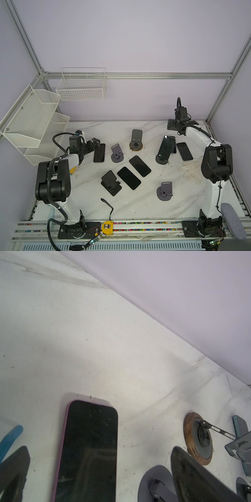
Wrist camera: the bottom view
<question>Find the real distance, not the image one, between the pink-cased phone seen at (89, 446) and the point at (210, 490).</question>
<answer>About 11.8 cm, straight-line.</answer>
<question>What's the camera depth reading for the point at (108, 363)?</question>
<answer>That's 22.4 cm.</answer>
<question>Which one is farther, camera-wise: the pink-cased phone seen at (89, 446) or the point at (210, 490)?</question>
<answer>Farther: the pink-cased phone seen at (89, 446)</answer>
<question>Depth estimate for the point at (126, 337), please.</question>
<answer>The camera is 27.3 cm from the point at (126, 337).</answer>
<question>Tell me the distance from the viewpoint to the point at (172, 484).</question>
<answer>The camera is 23.8 cm from the point at (172, 484).</answer>
